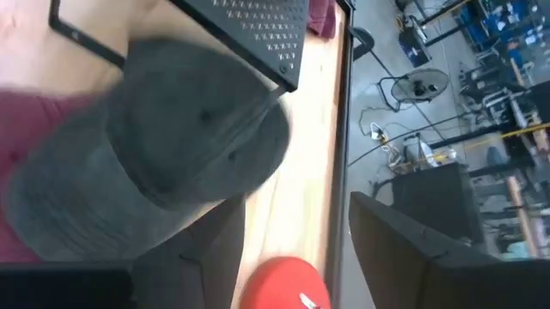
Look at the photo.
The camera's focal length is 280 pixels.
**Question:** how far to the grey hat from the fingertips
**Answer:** Approx. 17.6 cm

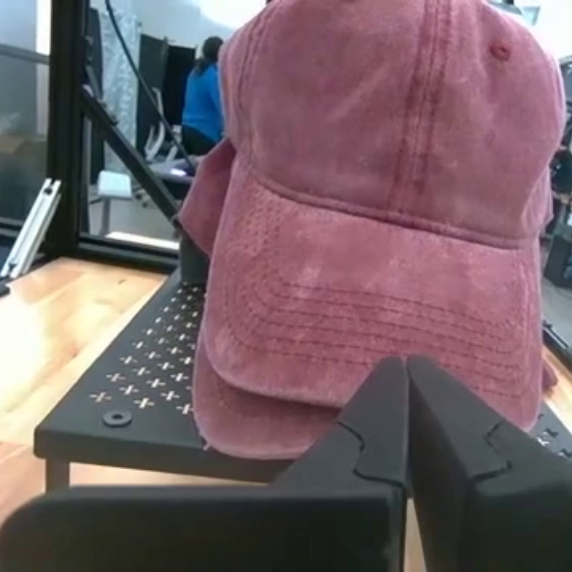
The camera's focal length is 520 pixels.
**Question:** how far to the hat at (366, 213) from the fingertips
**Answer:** Approx. 7.7 cm

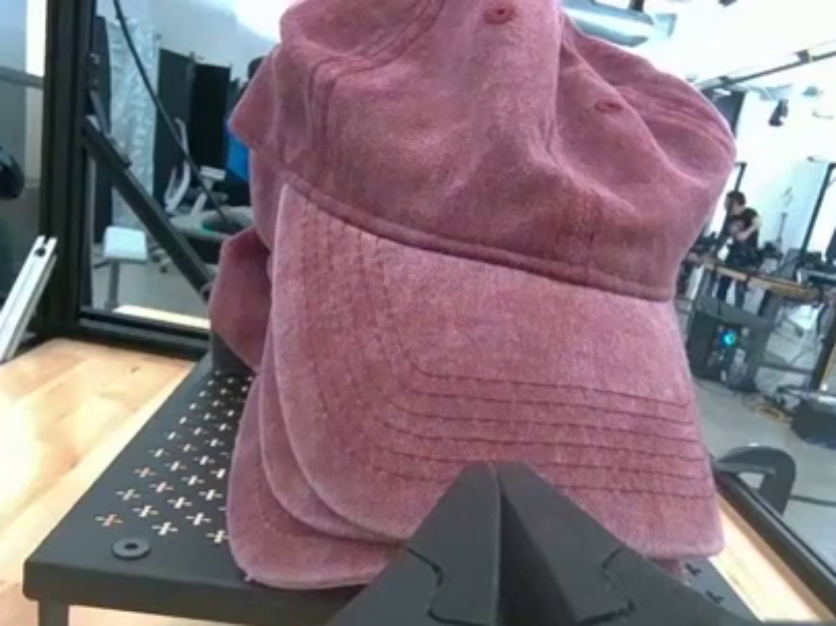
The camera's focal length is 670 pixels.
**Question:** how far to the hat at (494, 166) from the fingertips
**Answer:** Approx. 11.3 cm

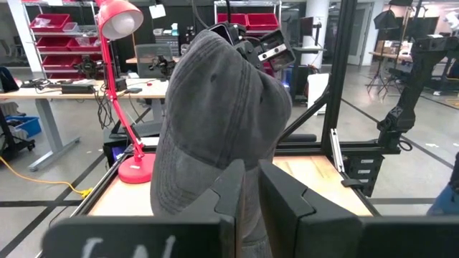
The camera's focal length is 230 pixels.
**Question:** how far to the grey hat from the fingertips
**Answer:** Approx. 11.3 cm

